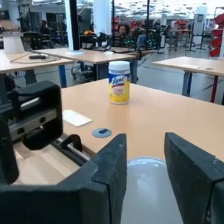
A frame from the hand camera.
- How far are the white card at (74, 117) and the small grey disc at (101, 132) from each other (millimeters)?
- Roughly 184 mm
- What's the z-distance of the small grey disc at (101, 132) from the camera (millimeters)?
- Roughly 746 mm
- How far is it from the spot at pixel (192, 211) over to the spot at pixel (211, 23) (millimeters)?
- Roughly 5725 mm
